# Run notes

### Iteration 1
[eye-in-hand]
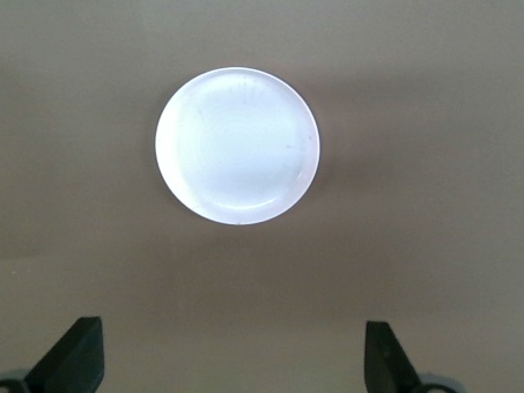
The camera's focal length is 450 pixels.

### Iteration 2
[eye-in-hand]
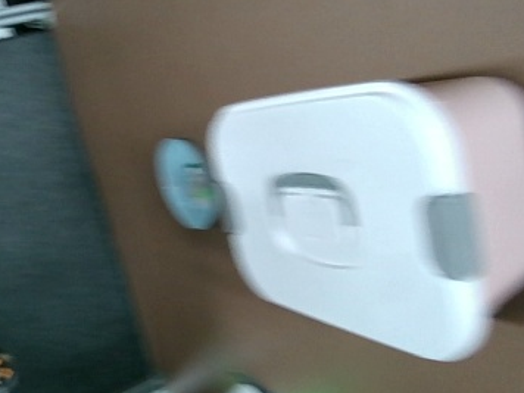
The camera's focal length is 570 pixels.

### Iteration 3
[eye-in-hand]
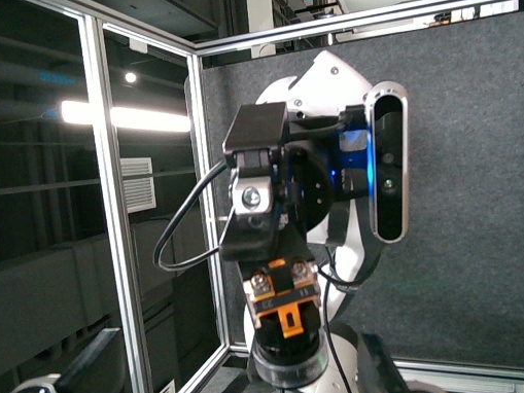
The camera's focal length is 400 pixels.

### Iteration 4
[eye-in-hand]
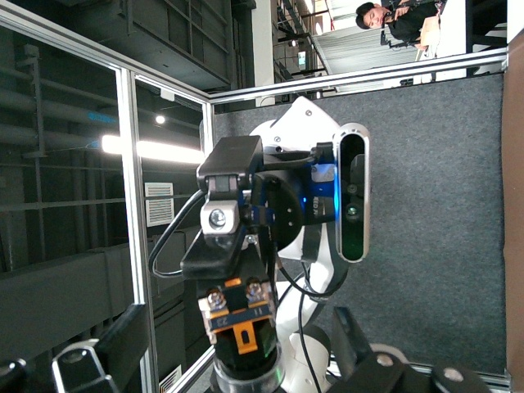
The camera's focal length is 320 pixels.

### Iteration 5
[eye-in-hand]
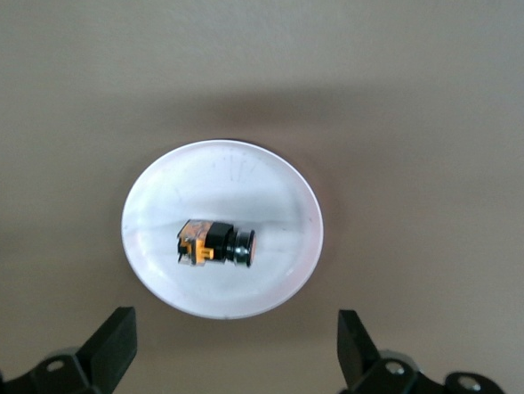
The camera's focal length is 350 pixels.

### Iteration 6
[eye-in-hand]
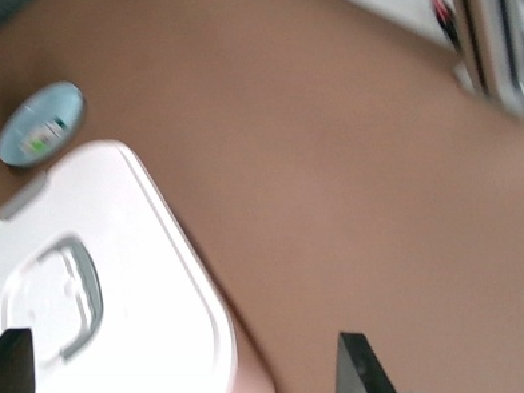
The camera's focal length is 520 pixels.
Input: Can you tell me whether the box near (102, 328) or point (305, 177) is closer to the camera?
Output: box near (102, 328)
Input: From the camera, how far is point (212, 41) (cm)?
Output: 83.0
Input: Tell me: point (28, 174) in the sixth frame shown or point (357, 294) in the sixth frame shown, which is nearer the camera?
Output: point (357, 294) in the sixth frame shown
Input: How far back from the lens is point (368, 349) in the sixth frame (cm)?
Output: 14.1
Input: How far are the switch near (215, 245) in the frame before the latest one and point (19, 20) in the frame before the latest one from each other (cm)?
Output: 23.7
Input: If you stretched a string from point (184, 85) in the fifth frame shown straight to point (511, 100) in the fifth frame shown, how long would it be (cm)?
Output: 28.9
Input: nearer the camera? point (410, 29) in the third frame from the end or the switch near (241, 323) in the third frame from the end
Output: switch near (241, 323) in the third frame from the end
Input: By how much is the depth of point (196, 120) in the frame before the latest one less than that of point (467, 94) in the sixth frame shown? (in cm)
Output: 25.3
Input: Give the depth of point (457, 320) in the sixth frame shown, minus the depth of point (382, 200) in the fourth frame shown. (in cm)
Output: -89.0
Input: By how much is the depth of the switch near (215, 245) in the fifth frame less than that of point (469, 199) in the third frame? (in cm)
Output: 97.9
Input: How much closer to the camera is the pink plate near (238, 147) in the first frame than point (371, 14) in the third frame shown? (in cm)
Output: 71.9
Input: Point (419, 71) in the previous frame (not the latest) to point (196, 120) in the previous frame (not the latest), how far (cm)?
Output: 19.6
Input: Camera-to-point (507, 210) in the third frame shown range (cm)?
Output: 123.7
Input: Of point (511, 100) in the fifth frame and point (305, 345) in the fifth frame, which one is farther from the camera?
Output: point (305, 345) in the fifth frame
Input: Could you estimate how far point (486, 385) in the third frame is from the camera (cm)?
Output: 126.7
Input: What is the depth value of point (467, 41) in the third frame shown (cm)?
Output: 122.0
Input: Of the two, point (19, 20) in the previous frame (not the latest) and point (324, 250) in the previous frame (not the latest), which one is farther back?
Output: point (324, 250) in the previous frame (not the latest)
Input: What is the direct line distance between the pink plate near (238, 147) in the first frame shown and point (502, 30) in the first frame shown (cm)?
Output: 31.6
